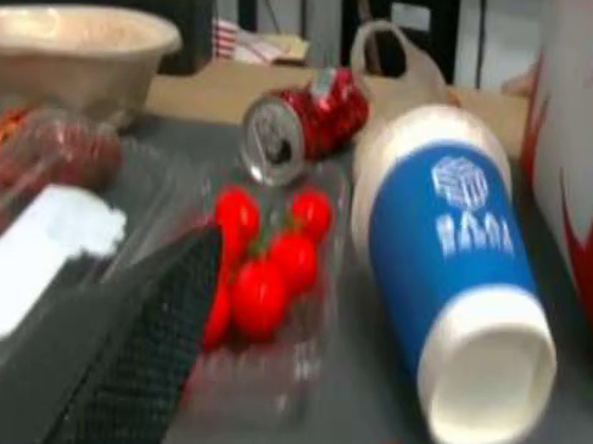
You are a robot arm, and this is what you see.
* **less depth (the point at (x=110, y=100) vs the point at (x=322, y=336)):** The point at (x=322, y=336)
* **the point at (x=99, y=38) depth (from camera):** 61.1 cm
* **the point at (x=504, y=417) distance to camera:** 23.8 cm
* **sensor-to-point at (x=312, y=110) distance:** 49.2 cm
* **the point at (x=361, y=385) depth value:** 28.3 cm
